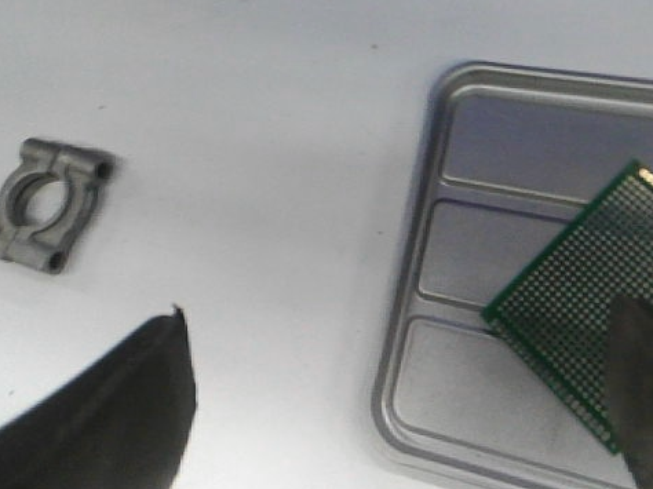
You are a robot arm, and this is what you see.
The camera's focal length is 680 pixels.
### Find the distance between the grey metal tray at (525, 142) and the camera. Use cm. Digits only.
25.8

### Align with the grey metal tray at (525, 142): left or right?
right

